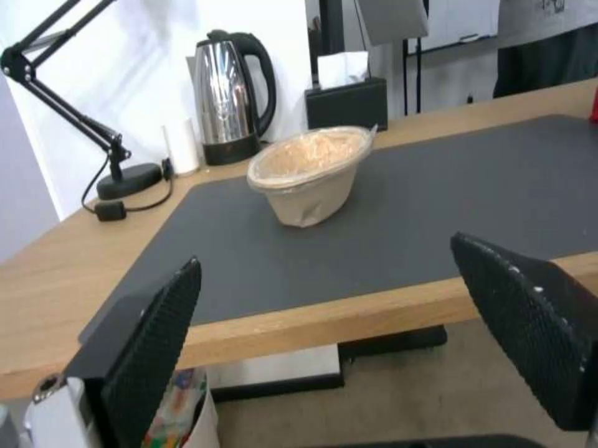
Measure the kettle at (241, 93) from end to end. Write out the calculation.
Real size ≈ 19.8 cm
Edge pixels: (196, 101), (275, 88)
Apparent size = sqrt((275 - 196)^2 + (101 - 88)^2) = 80 px
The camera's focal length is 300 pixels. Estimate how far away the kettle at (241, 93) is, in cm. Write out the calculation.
Depth = focal length * real size / apparent size = 300 * 19.8 / 80 = 74.2 cm
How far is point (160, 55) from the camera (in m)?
0.82
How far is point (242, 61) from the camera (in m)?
0.73
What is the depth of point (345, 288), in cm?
26.3
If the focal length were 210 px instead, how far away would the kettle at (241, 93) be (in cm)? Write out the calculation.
Depth = focal length * real size / apparent size = 210 * 19.8 / 80 = 52.0 cm
